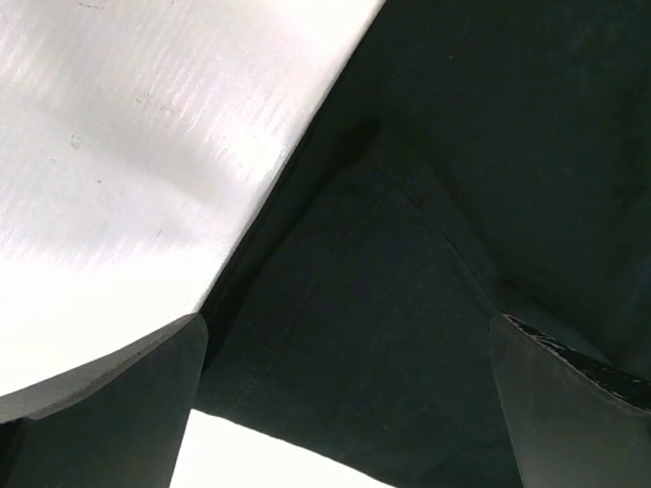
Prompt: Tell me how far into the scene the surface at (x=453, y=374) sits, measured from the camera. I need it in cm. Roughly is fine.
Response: The camera is 23 cm from the surface at (x=453, y=374).

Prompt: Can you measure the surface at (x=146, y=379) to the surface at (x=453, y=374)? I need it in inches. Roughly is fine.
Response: roughly 6 in

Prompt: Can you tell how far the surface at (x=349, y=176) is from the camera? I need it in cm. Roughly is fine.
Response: 19 cm, roughly.

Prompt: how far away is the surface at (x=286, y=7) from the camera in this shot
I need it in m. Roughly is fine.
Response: Depth: 0.16 m.

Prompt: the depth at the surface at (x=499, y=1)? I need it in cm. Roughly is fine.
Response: It's 18 cm away.

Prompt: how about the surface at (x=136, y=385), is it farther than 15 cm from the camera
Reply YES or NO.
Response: NO

